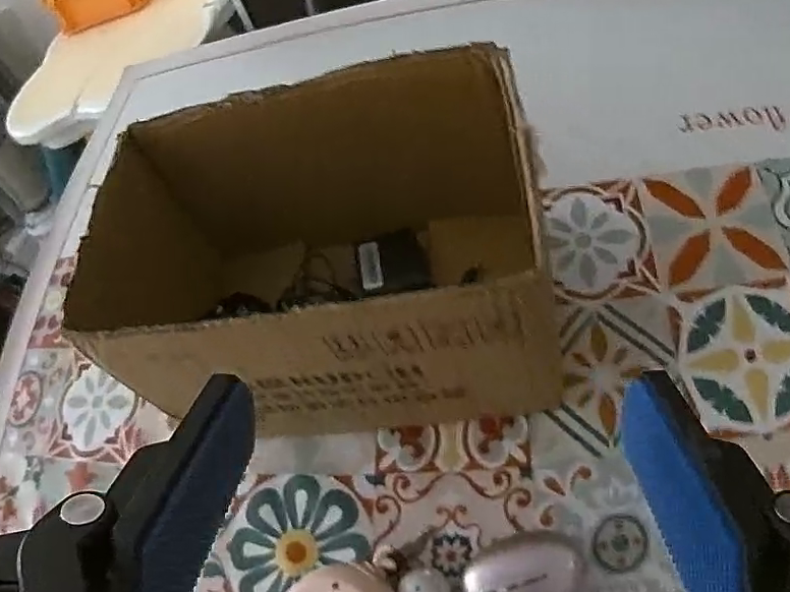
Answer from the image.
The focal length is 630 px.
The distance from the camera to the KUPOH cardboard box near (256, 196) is 16in.
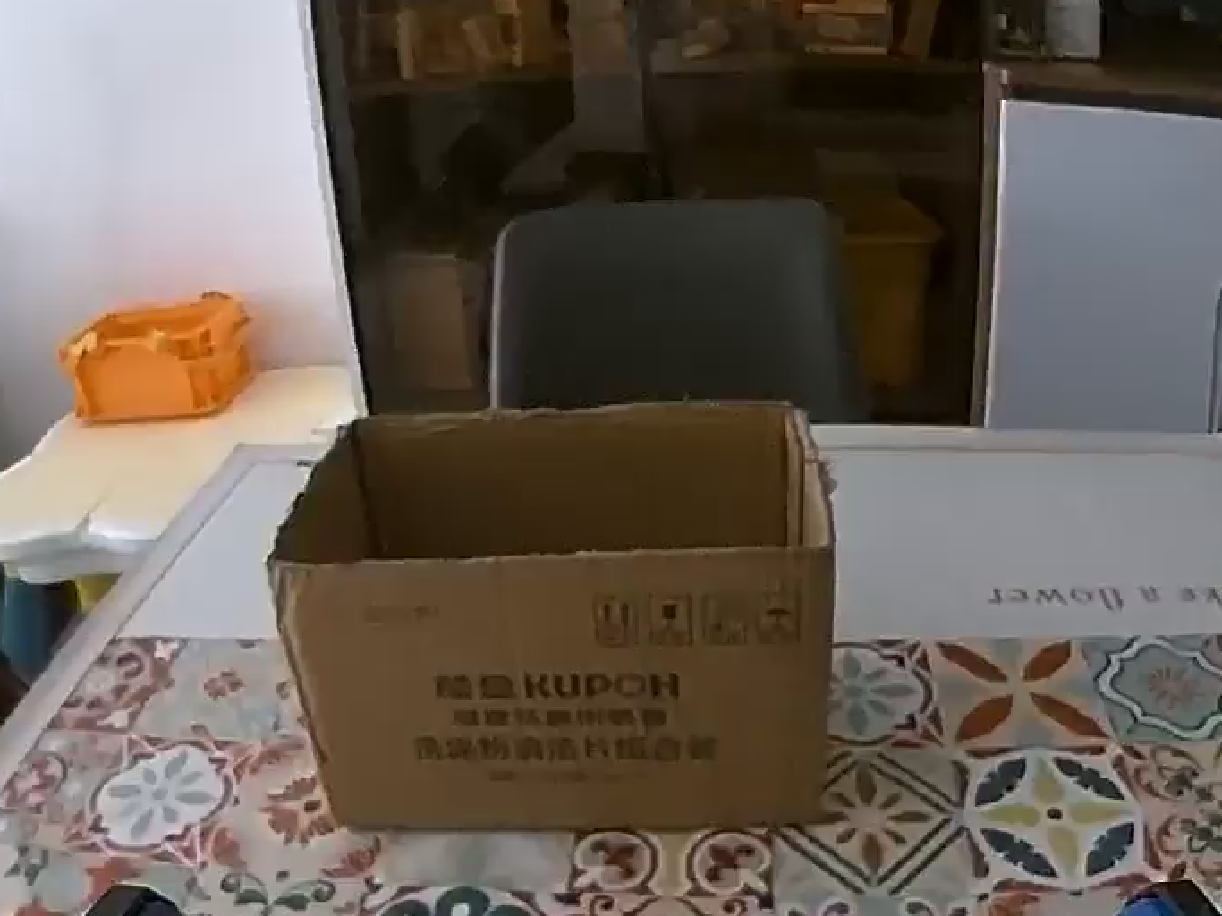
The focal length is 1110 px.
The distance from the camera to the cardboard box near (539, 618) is 17in.
